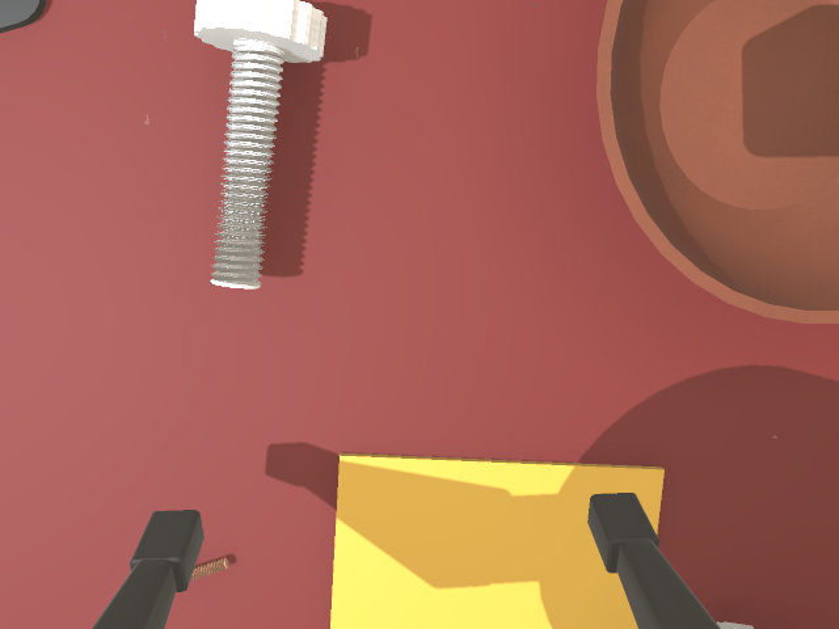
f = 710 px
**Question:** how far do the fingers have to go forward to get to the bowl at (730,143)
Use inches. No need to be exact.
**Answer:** approximately 2 inches

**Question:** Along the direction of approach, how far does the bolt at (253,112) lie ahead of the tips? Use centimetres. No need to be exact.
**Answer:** approximately 4 centimetres

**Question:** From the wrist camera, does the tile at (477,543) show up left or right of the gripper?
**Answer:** right

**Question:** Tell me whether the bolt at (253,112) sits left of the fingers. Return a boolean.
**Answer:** true

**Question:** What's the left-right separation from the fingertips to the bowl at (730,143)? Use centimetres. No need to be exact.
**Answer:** 9 centimetres to the right

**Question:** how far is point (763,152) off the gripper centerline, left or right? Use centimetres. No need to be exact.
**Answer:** 10 centimetres to the right

